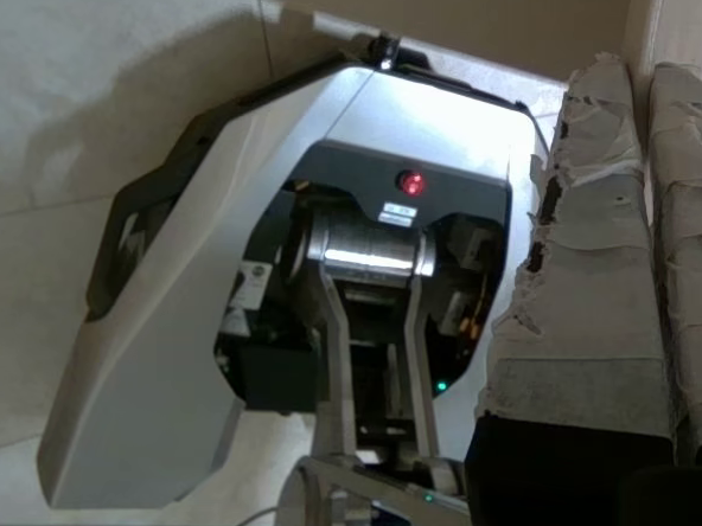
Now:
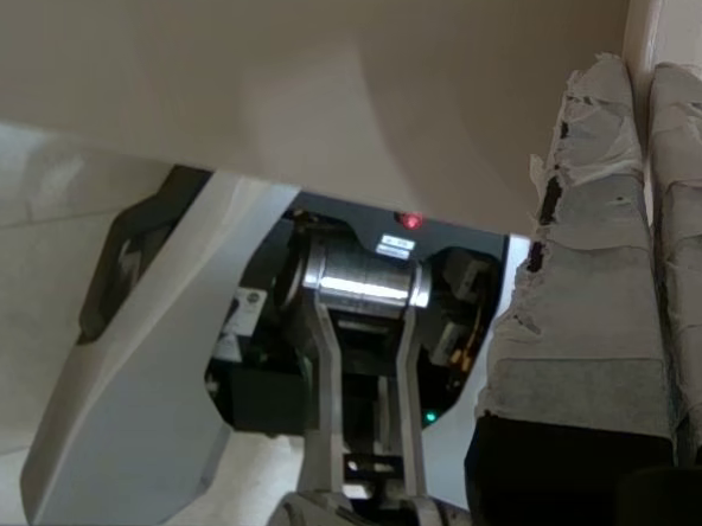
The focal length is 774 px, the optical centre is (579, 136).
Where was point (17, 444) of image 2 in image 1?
[31, 431]
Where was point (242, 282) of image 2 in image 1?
[246, 256]
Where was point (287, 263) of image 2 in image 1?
[290, 236]
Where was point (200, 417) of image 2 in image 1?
[212, 394]
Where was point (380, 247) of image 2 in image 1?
[382, 215]
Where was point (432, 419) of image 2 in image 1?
[442, 388]
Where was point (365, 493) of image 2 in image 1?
[378, 458]
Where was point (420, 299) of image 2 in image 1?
[425, 268]
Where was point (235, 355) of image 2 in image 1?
[243, 330]
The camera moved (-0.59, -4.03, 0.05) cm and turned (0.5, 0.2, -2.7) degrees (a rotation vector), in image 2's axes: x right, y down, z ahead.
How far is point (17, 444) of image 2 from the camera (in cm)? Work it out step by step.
Match in image 1: (31, 431)
Lens distortion: too large to triangulate
Depth: about 101.8 cm
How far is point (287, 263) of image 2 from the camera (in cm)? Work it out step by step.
Match in image 1: (290, 236)
Lens distortion: small
Without the rotation = (290, 236) rotated by (-0.5, -0.2, 2.7) degrees = (282, 229)
Disparity in y = 229 - 263 = -34 px
Pixels from centre = 229 - 136 = 93 px
Depth = (focal length * move down - pixels from centre * move ahead) / disparity = (774 * (-4.03) - 93 * 0.05) / (-34) = (-3119.22 - 4.65) / (-34) = -3123.87 / (-34) = 91.9 cm
